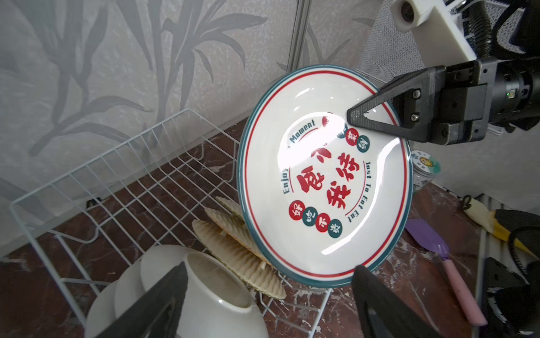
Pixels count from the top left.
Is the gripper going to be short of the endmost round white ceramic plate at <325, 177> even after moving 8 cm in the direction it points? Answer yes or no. Yes.
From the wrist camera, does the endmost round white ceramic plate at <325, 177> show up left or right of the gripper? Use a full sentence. For alignment with the endmost round white ceramic plate at <325, 177>, the direction of travel is right.
